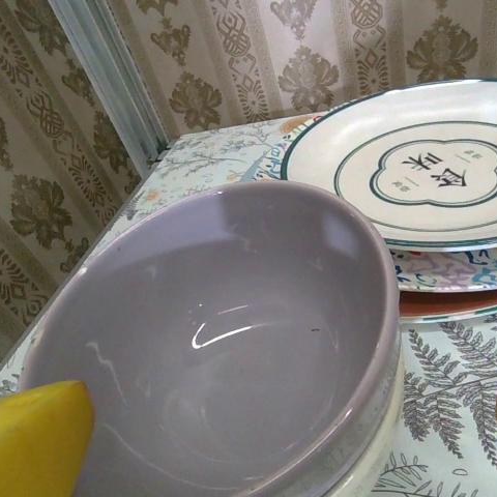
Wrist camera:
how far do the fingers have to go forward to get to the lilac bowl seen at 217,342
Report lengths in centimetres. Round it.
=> Around 6 centimetres to go.
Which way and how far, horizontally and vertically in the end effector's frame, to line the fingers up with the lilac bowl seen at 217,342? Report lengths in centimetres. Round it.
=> Move the gripper 3 centimetres to the left and 3 centimetres down.
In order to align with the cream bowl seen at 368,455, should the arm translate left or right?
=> right
